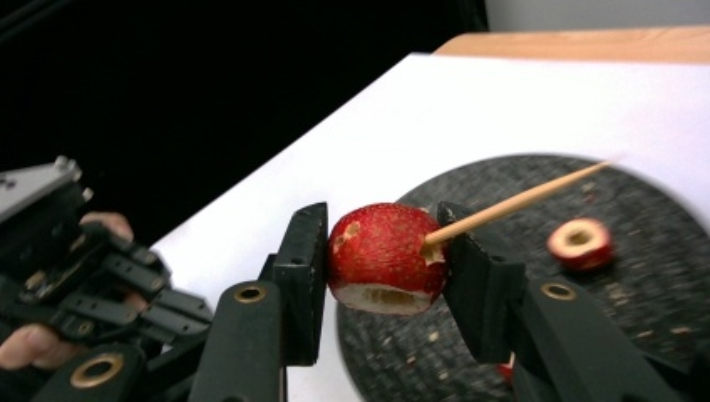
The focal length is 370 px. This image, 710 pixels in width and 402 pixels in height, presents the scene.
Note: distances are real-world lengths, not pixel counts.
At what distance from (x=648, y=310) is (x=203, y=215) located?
1.684 feet

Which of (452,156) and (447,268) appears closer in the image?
(447,268)

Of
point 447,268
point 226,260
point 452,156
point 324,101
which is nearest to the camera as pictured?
point 447,268

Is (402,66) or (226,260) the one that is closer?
(226,260)

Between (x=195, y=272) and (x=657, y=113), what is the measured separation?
1.529 feet

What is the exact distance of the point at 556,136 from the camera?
11.94 inches

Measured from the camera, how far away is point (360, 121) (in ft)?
1.672

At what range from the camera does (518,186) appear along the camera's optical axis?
26.1 cm

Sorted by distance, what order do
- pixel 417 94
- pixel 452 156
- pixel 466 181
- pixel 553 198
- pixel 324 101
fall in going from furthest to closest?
pixel 324 101 → pixel 417 94 → pixel 452 156 → pixel 466 181 → pixel 553 198

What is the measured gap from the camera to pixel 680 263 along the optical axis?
173 mm

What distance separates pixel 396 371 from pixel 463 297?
143mm

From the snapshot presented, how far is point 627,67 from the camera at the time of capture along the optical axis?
32.3cm

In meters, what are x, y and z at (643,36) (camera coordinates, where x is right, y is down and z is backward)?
(0.301, -0.171, -0.376)

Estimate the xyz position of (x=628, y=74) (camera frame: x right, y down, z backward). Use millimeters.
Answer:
(239, -110, -314)

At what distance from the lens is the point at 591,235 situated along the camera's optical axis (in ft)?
0.643

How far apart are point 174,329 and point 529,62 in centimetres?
42.8

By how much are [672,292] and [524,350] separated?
0.156 m

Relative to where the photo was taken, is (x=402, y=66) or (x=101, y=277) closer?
(x=101, y=277)

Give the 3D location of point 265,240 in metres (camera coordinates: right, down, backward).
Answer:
(-0.098, 0.044, -0.401)

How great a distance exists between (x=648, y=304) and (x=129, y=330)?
262 millimetres

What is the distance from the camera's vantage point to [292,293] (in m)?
0.071

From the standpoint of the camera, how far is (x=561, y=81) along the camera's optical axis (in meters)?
0.356

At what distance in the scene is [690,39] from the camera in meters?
0.338
